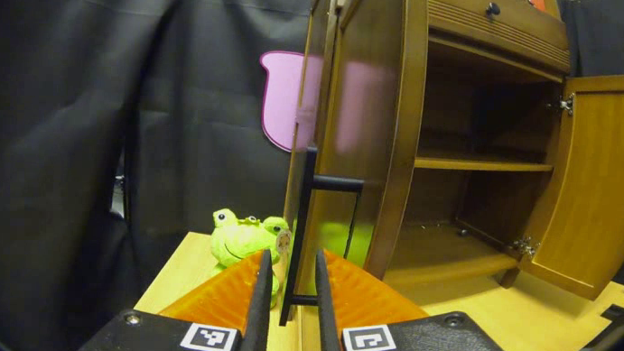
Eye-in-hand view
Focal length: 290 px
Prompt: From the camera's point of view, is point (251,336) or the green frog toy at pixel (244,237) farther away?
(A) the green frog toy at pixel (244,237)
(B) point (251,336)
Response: A

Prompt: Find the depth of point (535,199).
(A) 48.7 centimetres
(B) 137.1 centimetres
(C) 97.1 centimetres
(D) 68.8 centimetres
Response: A

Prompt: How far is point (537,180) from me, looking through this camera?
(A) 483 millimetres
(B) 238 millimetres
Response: A

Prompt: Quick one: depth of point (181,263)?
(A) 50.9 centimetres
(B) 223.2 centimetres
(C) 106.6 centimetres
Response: A

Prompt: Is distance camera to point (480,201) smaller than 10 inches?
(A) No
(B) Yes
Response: A

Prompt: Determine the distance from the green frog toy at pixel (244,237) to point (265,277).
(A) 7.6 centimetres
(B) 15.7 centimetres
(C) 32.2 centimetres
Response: C

